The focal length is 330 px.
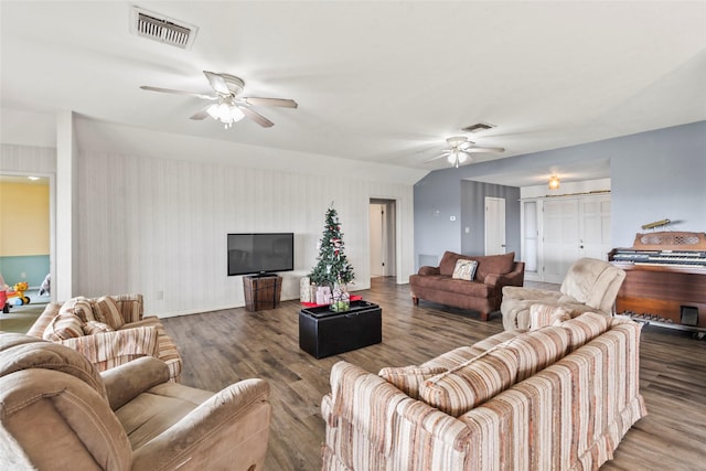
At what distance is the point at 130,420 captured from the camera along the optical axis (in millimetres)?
1431

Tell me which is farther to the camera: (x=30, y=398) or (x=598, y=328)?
(x=598, y=328)

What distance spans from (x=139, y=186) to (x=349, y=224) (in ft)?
12.4

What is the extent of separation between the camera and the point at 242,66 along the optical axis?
2.61 meters

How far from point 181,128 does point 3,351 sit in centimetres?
401

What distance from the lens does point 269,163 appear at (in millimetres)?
5734

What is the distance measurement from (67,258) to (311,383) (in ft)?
9.74

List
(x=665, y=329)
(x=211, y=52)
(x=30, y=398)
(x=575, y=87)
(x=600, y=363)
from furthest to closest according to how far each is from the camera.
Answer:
1. (x=665, y=329)
2. (x=575, y=87)
3. (x=211, y=52)
4. (x=600, y=363)
5. (x=30, y=398)

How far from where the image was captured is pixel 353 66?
2.65 metres

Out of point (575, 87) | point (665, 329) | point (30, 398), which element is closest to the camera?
point (30, 398)

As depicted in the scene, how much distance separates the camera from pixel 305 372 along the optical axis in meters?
2.97

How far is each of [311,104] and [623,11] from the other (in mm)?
2549

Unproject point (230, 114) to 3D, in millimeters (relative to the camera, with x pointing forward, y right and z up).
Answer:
(2916, -1104, 1089)

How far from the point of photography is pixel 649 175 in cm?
455

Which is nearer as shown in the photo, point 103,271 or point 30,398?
point 30,398

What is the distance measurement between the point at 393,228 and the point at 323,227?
2889 mm

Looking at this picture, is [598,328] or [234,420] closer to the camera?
[234,420]

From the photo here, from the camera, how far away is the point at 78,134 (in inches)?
161

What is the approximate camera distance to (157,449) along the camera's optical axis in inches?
43.0

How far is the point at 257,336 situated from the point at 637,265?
4.73 meters

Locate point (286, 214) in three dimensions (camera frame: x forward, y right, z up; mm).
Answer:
(6109, -1255, 394)

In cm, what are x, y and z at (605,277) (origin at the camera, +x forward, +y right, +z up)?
(318, 247, -41)

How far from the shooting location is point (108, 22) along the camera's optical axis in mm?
2051
